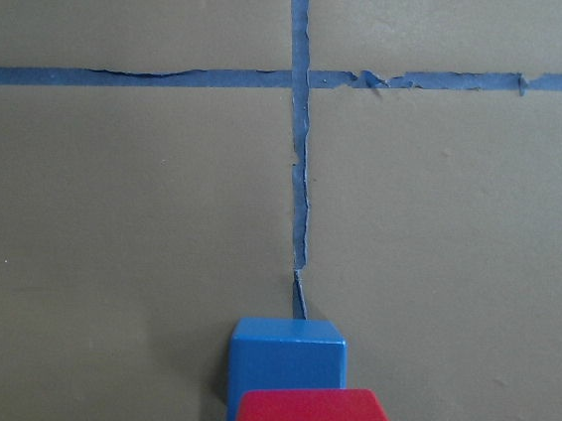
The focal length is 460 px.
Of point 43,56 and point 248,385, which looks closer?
point 248,385

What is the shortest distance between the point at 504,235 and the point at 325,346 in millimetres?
129

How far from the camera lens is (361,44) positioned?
260 millimetres

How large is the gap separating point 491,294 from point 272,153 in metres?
0.143

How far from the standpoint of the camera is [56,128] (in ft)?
0.820

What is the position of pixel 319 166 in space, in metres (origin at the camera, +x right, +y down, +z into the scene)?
(0.021, -0.024, 0.255)

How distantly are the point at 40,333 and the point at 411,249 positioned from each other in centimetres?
20.4

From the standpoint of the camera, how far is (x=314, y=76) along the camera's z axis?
258mm

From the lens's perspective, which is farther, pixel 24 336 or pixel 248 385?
pixel 24 336

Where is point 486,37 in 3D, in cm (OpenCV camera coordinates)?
(11.7, -9.9, 26.3)

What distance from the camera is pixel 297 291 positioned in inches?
9.84

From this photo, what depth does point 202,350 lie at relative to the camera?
24.6cm

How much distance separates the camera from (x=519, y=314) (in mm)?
255

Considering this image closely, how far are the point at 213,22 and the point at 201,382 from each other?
0.197m

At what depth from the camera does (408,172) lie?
0.842 ft

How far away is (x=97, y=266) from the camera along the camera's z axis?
24.6 centimetres

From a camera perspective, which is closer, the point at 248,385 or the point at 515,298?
the point at 248,385

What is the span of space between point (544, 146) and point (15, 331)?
306 millimetres

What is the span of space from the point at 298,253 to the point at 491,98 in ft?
0.459

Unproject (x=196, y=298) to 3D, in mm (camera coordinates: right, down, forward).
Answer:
(-45, 47, 247)

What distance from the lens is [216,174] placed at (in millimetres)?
252
